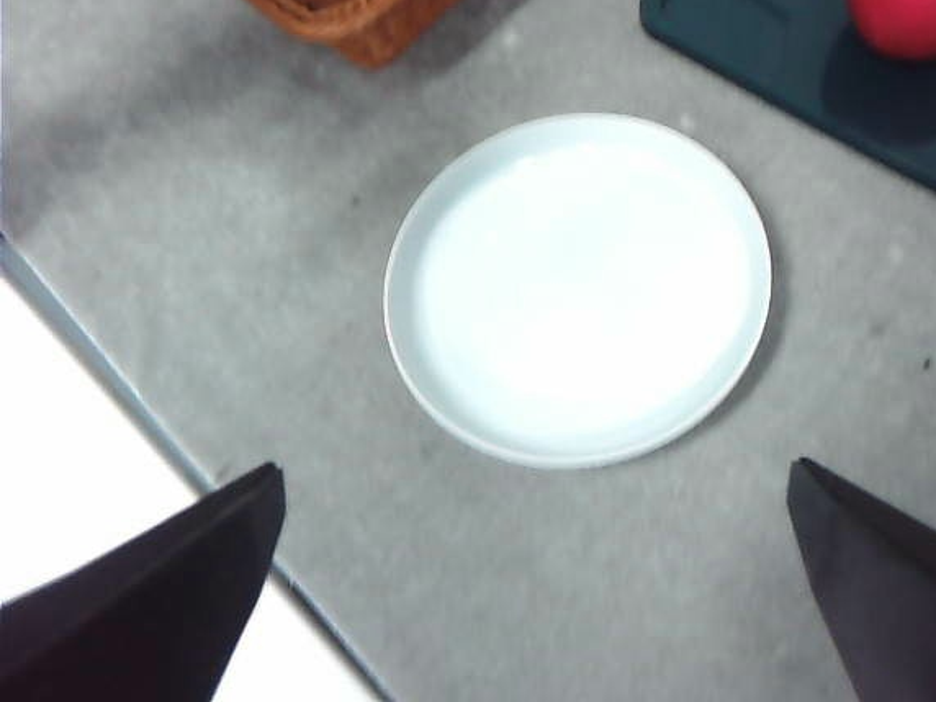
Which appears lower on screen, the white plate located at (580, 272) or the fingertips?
The fingertips
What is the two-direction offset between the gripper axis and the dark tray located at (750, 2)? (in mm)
Right by 122 millimeters; up by 81 millimeters
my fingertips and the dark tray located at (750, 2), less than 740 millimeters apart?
Yes
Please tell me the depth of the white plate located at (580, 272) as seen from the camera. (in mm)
370 millimeters
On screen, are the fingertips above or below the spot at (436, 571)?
Above
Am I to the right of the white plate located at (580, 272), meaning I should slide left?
No
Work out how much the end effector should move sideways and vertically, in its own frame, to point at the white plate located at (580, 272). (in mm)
Right by 21 millimeters; down by 45 millimeters
